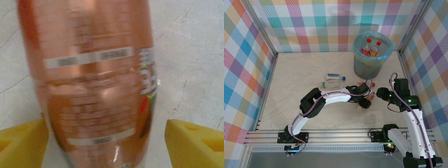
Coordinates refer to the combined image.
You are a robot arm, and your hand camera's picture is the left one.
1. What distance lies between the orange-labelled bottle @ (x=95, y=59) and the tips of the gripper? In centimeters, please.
5.1 centimeters.
